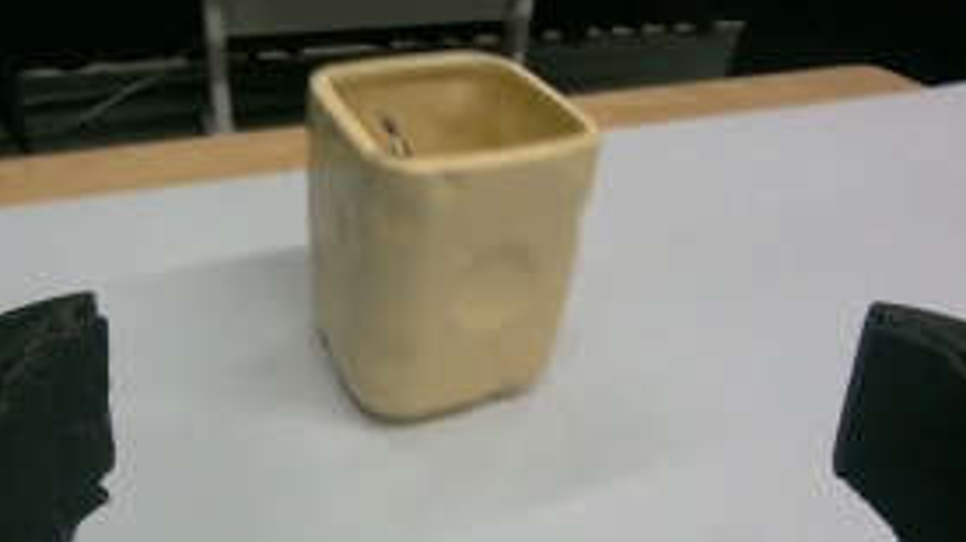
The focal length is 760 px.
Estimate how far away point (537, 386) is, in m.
0.309
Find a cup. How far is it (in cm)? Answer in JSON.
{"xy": [449, 232], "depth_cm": 23.3}
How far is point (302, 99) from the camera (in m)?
2.027
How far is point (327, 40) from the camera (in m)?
2.215
